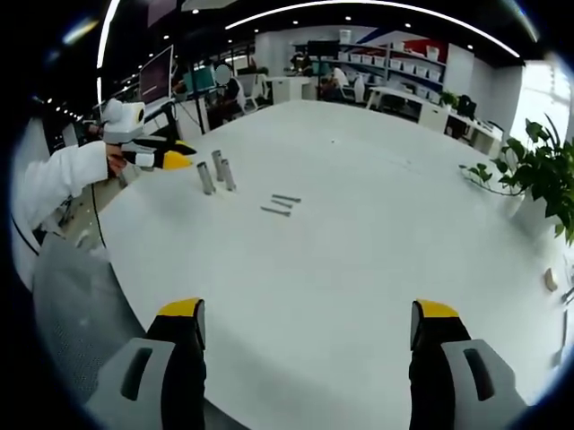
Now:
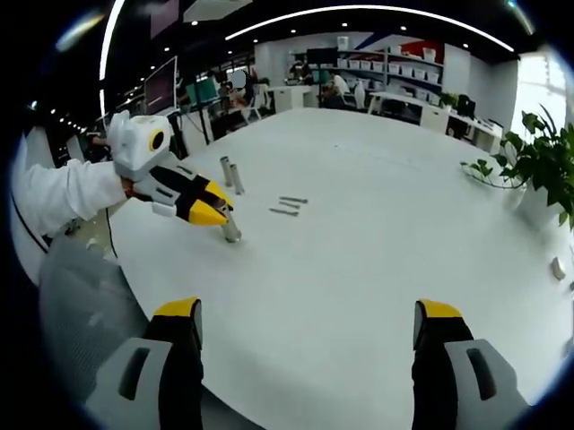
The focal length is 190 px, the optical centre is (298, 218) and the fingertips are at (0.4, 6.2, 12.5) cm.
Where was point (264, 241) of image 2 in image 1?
[255, 241]
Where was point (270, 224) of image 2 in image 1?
[262, 222]
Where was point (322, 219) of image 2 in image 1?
[316, 217]
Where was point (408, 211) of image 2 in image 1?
[405, 215]
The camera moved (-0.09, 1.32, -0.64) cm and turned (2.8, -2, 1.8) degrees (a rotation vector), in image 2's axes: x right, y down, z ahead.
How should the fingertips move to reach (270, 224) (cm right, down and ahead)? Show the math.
Same point in image 1: (262, 222)
Lens distortion: small
With the camera's turn undone = (262, 222) rotated by (-2.8, 2, -1.8) degrees = (269, 232)
Shift in y = 232 - 224 = 8 px, too small to triangulate
Depth by eye ≈ 29.8 cm
Right of the camera ≈ -4.5 cm
Down from the camera ≈ 0.8 cm
From the fingertips = (right, down, depth) - fingertips = (-4.5, 0.8, 29.8) - (0.4, 6.2, 12.5) = (-4.9, -5.4, 17.3) cm
Between the fingers? no
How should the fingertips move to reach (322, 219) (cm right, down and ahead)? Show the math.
Same point in image 1: (316, 217)
Lens distortion: small
With the camera's turn undone = (316, 217) rotated by (-2.8, 2, -1.8) degrees = (323, 226)
Shift in y = 226 - 219 = 7 px, too small to triangulate
Depth by eye ≈ 29.8 cm
Right of the camera ≈ 3.8 cm
Down from the camera ≈ 0.0 cm
From the fingertips = (right, down, depth) - fingertips = (3.8, 0.0, 29.8) - (0.4, 6.2, 12.5) = (3.4, -6.2, 17.3) cm
Between the fingers? no
